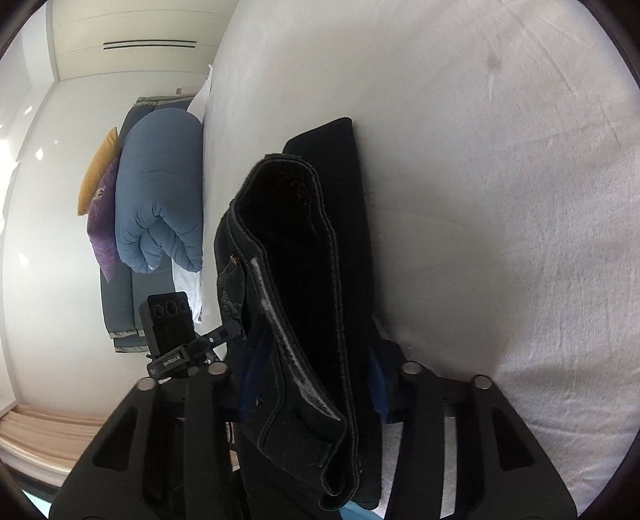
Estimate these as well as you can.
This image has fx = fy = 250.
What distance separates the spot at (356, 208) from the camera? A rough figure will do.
Roughly 12 cm.
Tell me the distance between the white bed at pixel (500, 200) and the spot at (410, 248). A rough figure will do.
The distance is about 5 cm.
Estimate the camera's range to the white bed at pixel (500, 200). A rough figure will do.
Looks like 7 cm.
